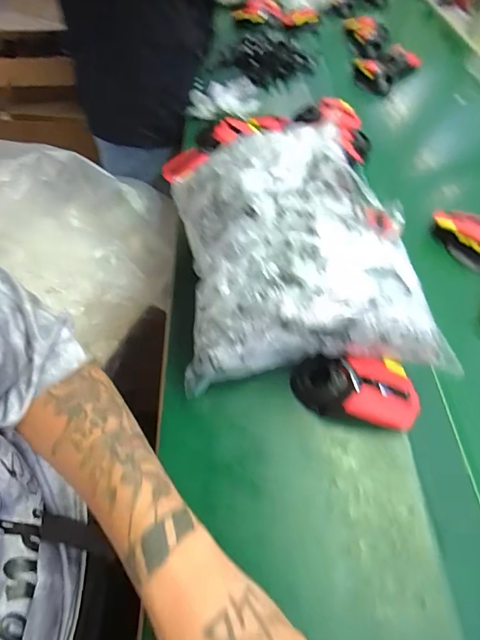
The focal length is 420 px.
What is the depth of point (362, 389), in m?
0.413
